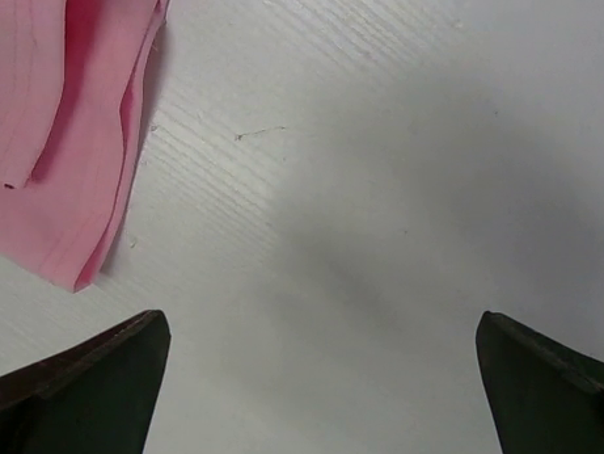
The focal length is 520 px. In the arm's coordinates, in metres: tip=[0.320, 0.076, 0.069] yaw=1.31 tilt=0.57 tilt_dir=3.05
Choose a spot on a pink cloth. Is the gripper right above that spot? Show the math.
Pink cloth: pixel (32, 29)
Where the gripper would land: (340, 252)
Offset right in the picture ≈ -0.115 m
Offset up in the picture ≈ 0.087 m
Picture right, in the arm's axes = (cos(yaw), sin(yaw)) = (cos(1.31), sin(1.31)) = (0.258, 0.966)
Picture up, in the arm's axes = (-sin(yaw), cos(yaw)) = (-0.966, 0.258)
Move = offset right · picture right + offset up · picture up = -0.115 · (0.258, 0.966) + 0.087 · (-0.966, 0.258) = (-0.114, -0.089) m
Target = tip + move = (0.320, 0.076) + (-0.114, -0.089) = (0.206, -0.013) m
Length of the move = √((-0.114)² + (-0.089)²) = 0.145 m
Lined up (within 0.02 m)? 0.145 ≥ 0.02, so no
